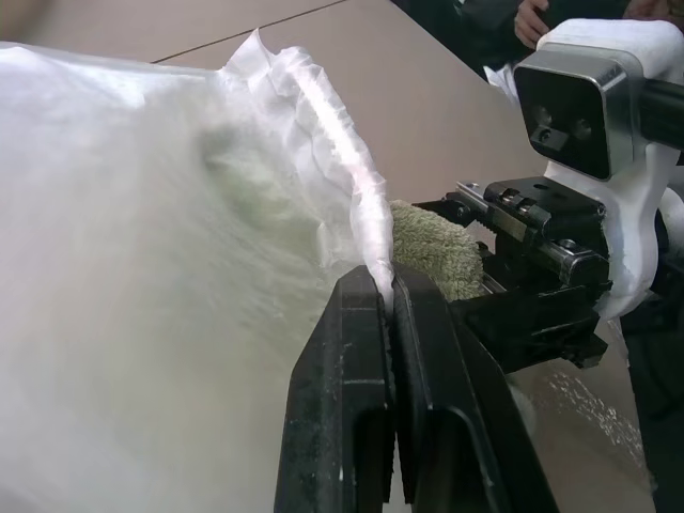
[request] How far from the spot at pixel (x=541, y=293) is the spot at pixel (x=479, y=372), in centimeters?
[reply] 8.9 cm.
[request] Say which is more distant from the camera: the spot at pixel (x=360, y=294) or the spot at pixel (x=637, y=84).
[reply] The spot at pixel (x=637, y=84).
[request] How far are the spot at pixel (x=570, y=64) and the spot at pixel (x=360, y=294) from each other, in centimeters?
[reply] 10.3 cm.
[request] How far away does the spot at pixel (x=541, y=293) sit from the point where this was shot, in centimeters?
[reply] 13.8 cm.
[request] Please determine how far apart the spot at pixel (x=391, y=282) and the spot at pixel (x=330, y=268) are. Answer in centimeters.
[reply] 3.9 cm.
